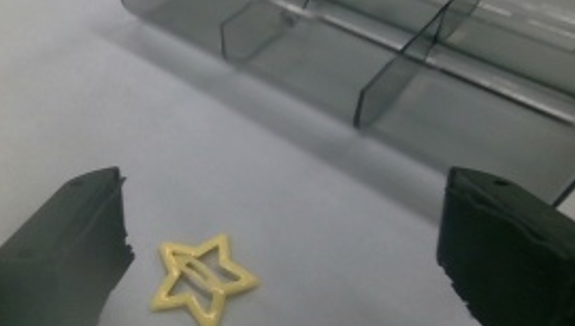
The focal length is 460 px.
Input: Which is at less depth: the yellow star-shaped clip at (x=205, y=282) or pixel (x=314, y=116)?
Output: yellow star-shaped clip at (x=205, y=282)
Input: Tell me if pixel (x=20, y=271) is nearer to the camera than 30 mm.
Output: no
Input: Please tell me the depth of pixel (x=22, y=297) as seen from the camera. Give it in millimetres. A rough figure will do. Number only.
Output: 60
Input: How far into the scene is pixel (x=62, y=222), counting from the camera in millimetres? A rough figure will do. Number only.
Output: 69
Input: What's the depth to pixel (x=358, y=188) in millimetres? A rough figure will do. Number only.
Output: 155
